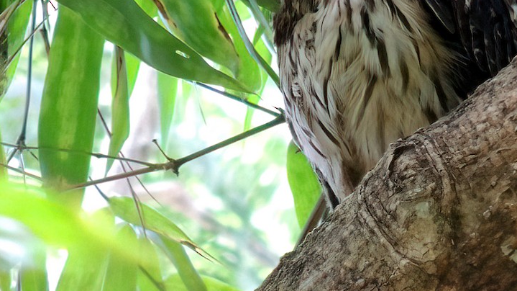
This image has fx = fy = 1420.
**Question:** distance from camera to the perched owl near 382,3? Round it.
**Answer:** 40 inches

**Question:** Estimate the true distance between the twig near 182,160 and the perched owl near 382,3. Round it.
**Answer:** 7 inches

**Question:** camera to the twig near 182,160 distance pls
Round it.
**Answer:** 41 inches

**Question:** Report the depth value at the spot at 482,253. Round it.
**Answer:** 30 inches

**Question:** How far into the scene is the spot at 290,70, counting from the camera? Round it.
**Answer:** 42 inches

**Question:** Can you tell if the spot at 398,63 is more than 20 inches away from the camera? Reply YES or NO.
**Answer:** YES

